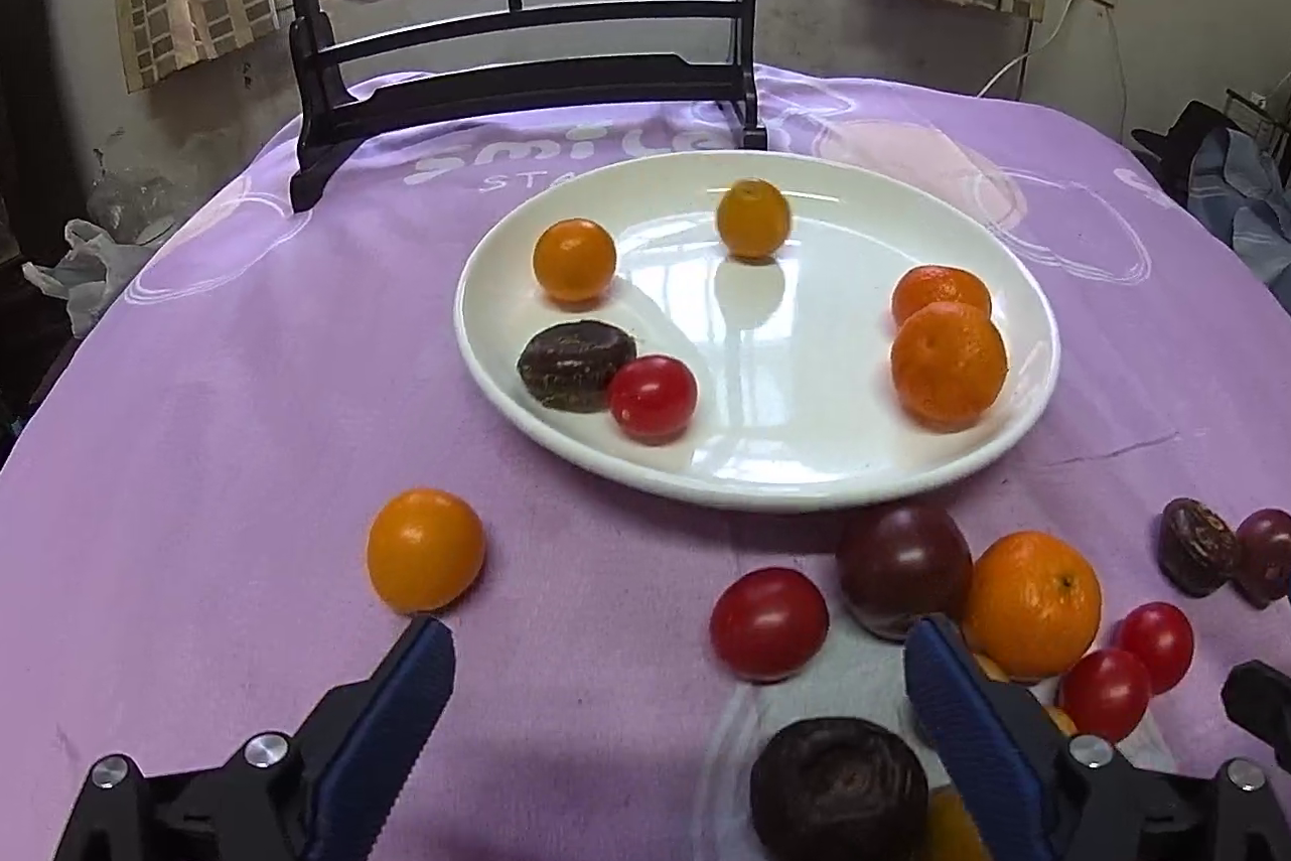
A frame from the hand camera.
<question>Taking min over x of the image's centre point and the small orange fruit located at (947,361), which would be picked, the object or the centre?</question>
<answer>the centre</answer>
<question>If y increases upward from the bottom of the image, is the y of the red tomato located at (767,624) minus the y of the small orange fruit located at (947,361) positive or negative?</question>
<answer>negative</answer>
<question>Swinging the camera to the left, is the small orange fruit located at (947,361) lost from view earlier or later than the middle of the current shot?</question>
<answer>earlier</answer>
